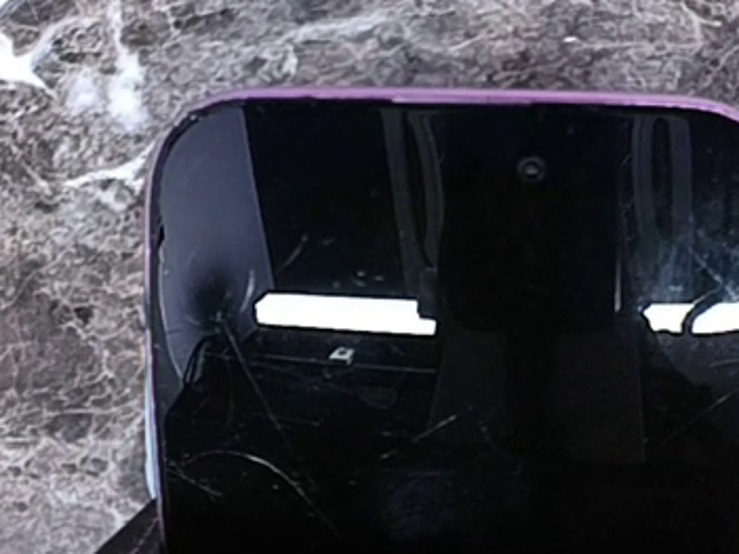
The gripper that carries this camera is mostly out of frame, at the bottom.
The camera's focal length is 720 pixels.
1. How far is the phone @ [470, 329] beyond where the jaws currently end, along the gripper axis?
9 mm
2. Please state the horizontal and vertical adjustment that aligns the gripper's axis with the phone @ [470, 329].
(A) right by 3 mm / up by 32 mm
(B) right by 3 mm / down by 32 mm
(A)
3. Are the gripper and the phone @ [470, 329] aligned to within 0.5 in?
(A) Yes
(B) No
(B)
